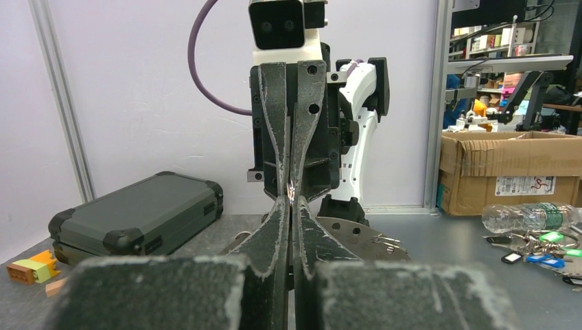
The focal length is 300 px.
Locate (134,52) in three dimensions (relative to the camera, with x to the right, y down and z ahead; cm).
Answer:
(-43.3, -30.5, 79.4)

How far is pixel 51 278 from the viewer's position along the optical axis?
1.955 ft

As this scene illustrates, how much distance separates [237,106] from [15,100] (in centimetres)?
53.6

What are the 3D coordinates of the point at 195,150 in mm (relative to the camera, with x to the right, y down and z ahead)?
(-288, -46, 856)

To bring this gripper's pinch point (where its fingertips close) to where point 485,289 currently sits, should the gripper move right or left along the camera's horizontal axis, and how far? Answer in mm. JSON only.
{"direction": "right", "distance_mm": 22}

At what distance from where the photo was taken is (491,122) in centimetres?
117.9

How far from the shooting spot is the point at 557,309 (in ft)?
1.49

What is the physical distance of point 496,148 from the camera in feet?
2.18

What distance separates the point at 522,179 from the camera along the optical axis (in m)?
0.68

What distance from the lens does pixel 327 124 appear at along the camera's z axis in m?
0.23

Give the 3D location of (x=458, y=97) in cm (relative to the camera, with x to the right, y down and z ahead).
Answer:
(50.8, -21.2, 91.8)

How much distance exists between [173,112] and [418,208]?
73.1cm

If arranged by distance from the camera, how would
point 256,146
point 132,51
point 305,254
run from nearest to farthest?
point 305,254, point 256,146, point 132,51

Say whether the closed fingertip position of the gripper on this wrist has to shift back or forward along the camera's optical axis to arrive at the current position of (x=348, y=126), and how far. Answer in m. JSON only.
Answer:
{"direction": "forward", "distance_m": 0.213}

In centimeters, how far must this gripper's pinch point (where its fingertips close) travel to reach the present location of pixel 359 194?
37.9

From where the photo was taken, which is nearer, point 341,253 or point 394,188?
point 341,253

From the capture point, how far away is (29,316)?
0.50 m

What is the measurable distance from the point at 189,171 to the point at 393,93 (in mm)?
613

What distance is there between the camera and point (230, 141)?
2.748ft

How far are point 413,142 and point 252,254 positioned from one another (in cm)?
78.5

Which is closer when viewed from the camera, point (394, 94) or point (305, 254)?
point (305, 254)

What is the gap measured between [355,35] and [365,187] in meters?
0.40

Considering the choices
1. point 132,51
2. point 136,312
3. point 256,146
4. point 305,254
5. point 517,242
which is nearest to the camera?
point 136,312

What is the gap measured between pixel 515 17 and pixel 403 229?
29.02 inches

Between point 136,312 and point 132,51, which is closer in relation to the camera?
point 136,312

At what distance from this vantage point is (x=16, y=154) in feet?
2.36

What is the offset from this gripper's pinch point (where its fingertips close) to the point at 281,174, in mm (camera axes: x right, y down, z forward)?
(-6, -13, 28)
